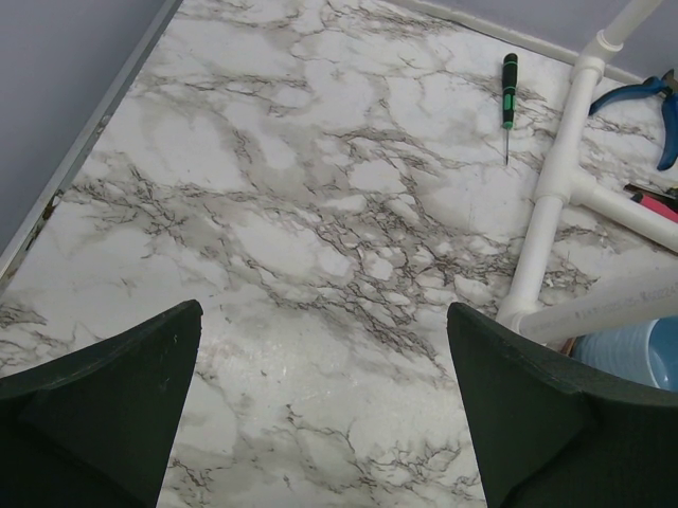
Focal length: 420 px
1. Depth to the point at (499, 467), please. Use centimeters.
From where the picture was taken, the point at (499, 467) is about 10.1 centimeters away.
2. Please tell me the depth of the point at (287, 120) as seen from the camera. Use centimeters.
The point at (287, 120) is at a depth of 43.2 centimeters.
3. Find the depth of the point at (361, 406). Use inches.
The point at (361, 406) appears at a camera distance of 13.6 inches.
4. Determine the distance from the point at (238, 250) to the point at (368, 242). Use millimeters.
Measured in 3D, the distance from the point at (238, 250) to the point at (368, 242) is 120 millimeters.
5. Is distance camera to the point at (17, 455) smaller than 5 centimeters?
no
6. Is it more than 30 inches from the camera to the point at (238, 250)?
no
